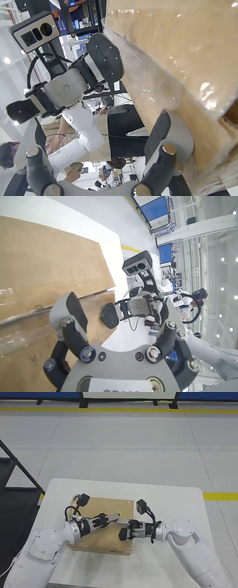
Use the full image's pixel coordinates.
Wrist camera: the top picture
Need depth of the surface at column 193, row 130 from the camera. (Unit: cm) Somewhere near 8.1 cm.
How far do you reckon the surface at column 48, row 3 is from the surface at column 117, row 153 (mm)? Roughly 1079 mm.
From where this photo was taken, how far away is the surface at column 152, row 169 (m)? Roughly 0.067 m from the viewpoint.
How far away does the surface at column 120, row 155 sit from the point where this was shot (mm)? Its depth is about 826 mm.
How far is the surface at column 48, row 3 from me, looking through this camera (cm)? About 71.0 cm.
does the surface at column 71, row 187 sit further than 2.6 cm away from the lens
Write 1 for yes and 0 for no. 1
